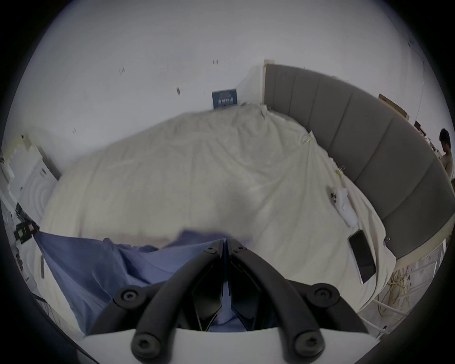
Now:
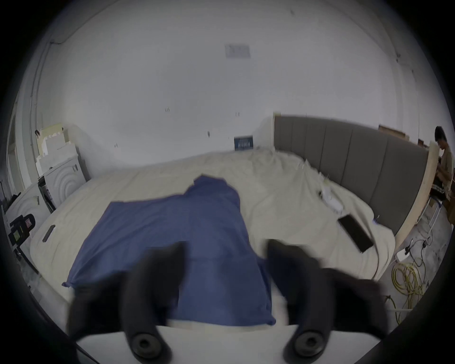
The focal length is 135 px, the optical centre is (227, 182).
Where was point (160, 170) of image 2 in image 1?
[121, 152]
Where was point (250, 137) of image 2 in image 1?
[233, 91]
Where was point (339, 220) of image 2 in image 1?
[349, 240]
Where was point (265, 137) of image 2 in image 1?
[253, 90]
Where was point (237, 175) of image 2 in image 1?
[217, 155]
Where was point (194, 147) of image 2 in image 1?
[162, 110]
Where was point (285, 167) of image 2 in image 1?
[285, 141]
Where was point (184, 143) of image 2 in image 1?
[149, 108]
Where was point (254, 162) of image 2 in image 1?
[240, 131]
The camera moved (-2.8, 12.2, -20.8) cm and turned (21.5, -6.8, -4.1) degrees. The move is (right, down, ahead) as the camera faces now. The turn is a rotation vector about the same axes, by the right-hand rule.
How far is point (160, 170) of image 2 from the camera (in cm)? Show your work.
Same point in image 1: (121, 152)
Lens distortion: too large to triangulate
Depth: about 90.2 cm
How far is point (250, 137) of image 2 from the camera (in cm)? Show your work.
Same point in image 1: (233, 91)
Lens distortion: too large to triangulate
Depth: about 120.0 cm
